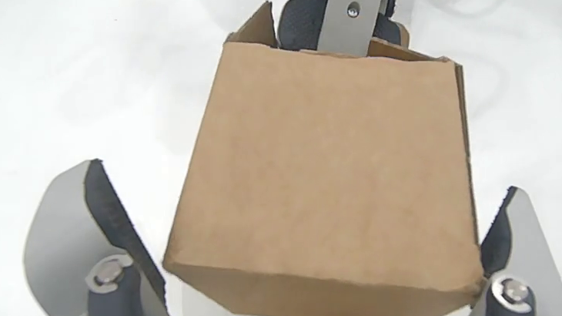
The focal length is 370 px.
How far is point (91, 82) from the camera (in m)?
0.226
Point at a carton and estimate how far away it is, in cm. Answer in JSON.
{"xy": [324, 191], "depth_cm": 10.0}
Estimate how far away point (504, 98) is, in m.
0.223
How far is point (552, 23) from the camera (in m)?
0.256
